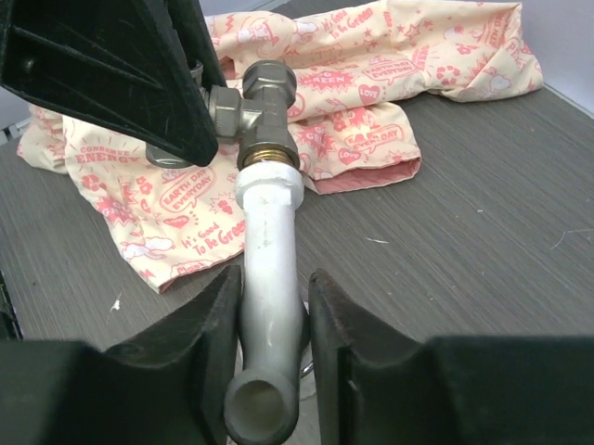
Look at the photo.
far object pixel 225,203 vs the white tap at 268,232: Pixel 225,203
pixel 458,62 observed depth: 513 millimetres
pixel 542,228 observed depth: 444 millimetres
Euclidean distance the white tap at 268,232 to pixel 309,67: 464 millimetres
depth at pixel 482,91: 509 millimetres
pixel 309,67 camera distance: 549 millimetres
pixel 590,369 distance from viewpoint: 33 millimetres
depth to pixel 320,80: 489 millimetres
